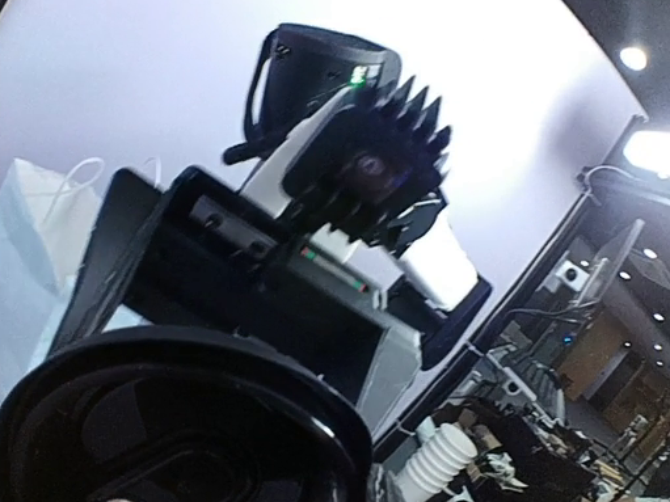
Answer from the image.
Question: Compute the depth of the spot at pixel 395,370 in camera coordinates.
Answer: 6.5 in

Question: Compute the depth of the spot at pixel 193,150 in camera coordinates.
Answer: 24.8 in

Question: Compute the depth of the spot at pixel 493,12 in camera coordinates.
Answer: 24.1 in

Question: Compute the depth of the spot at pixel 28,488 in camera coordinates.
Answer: 3.0 in

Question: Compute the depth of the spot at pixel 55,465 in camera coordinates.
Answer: 3.3 in

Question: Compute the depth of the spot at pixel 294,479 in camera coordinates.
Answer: 3.9 in

